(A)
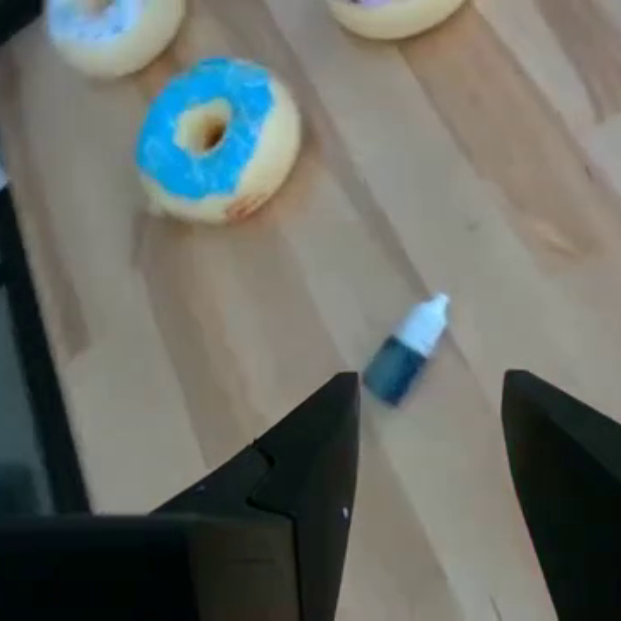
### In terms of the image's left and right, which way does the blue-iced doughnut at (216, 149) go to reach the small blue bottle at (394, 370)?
Right.

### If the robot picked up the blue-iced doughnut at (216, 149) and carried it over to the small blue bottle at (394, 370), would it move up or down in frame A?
Down.

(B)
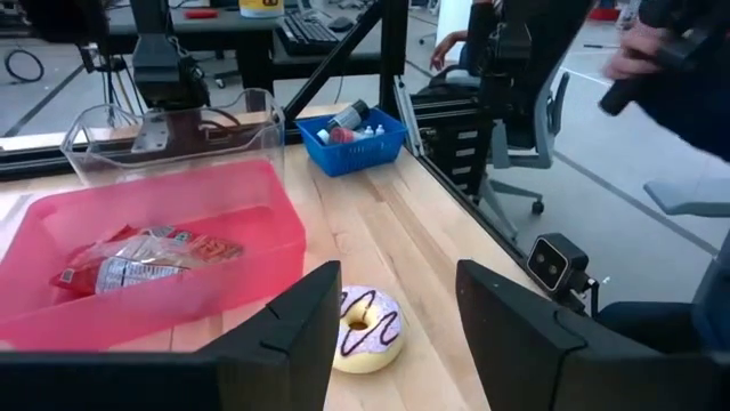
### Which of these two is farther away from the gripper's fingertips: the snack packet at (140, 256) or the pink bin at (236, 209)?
The pink bin.

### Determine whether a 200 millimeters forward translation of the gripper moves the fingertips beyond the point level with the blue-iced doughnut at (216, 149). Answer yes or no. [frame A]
Yes.

